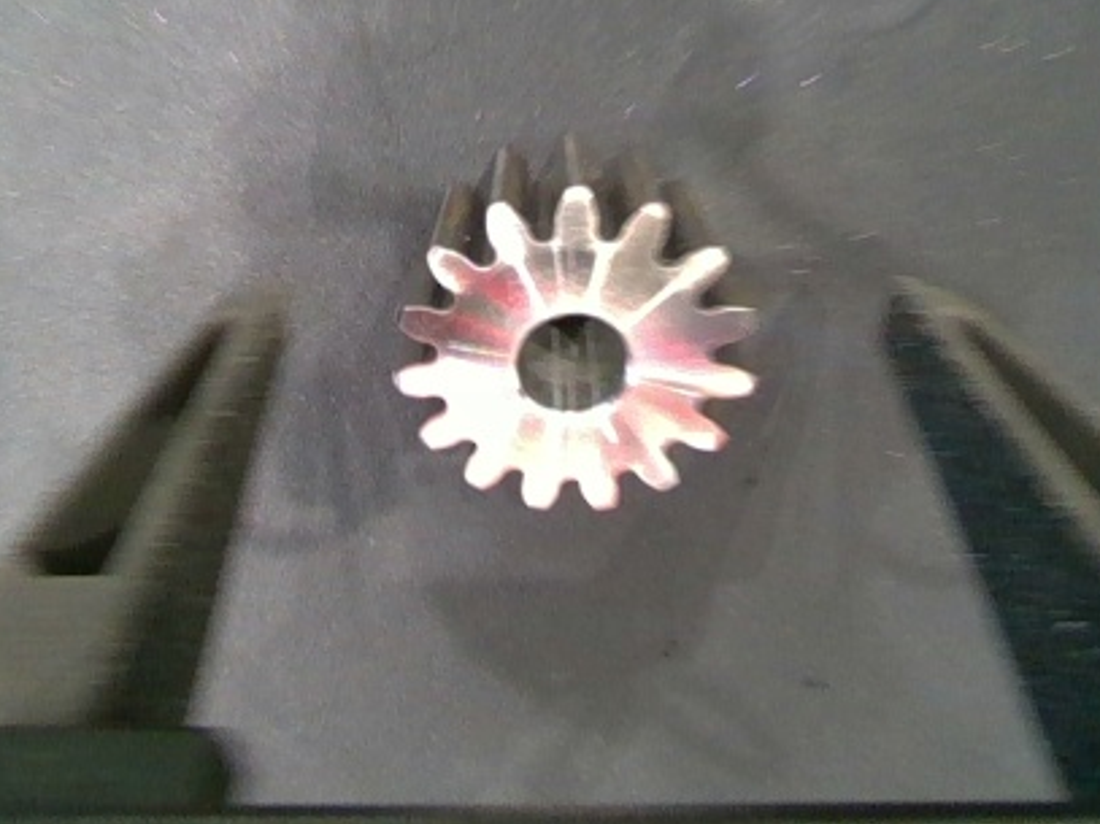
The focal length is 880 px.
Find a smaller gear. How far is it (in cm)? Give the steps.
Position in the image: (574, 374)
Opposite edges: (428, 256), (722, 433)
Size in pixels = √((722 − 428)² + (433 − 256)²) = 343 px
True size ≈ 4.8 cm
Depth = focal length × true size ÷ size in pixels = 880 × 4.8 ÷ 343 = 12.3 cm
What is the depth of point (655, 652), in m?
0.19
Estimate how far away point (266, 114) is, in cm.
13.7
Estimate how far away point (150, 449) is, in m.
0.09
